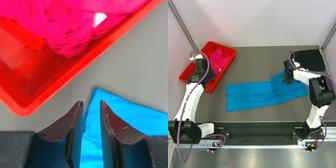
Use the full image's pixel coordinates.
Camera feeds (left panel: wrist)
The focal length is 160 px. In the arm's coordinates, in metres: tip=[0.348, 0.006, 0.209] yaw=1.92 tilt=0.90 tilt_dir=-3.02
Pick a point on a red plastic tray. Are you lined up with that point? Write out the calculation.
Red plastic tray: pixel (17, 102)
Going straight down, the gripper lands at: (66, 93)
Gap right in the image: about -0.084 m
Gap up in the image: about -0.008 m
Image right, in the arm's axes = (cos(yaw), sin(yaw)) = (cos(1.92), sin(1.92)) = (-0.342, 0.940)
Image up, in the arm's axes = (-sin(yaw), cos(yaw)) = (-0.940, -0.342)
Move = gap right * image right + gap up * image up = -0.084 * (-0.342, 0.940) + (-0.008) * (-0.940, -0.342) = (0.036, -0.076) m
Target = tip + move = (0.348, 0.006) + (0.036, -0.076) = (0.384, -0.070) m
Distance to move = sqrt(0.036^2 + (-0.076)^2) = 0.084 m
Lined up (within 0.02 m)? 0.084 >= 0.02, so no
